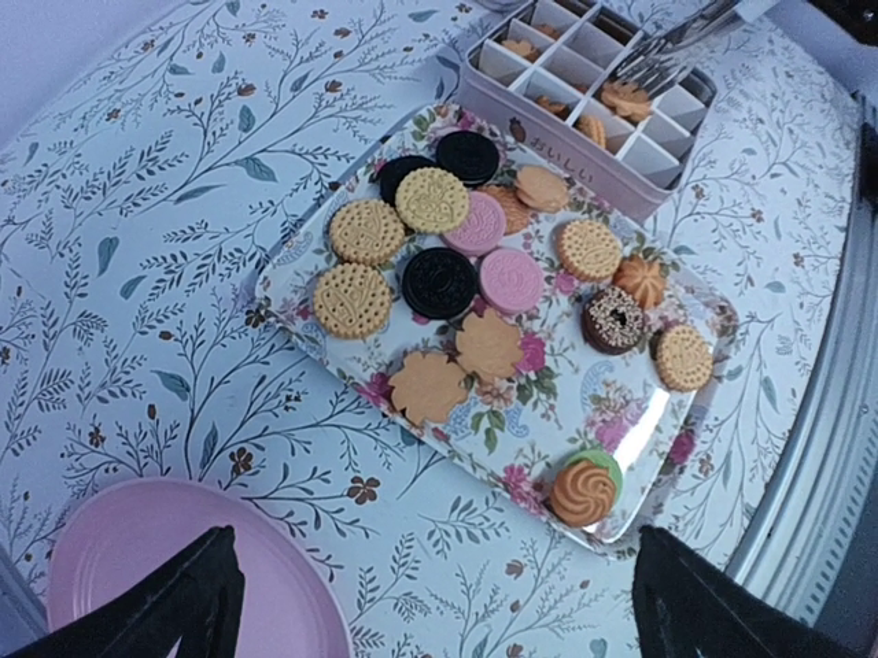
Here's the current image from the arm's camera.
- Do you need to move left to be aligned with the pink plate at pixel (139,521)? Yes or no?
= Yes
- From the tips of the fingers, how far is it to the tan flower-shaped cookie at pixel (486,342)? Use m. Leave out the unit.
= 0.189
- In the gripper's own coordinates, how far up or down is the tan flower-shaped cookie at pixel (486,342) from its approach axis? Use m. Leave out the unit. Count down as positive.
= 0.042
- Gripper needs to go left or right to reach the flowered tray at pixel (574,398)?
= right
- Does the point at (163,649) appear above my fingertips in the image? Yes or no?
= No
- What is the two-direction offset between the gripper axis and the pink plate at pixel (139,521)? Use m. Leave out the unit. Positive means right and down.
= [-0.177, 0.116]
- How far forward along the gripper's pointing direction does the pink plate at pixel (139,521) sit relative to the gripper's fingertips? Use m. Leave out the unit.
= 0.088
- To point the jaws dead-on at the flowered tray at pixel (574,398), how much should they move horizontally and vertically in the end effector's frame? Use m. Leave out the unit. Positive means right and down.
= [0.088, 0.080]
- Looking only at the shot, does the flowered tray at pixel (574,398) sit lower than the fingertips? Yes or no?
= No
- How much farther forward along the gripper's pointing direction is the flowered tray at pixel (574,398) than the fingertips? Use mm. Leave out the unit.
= 178
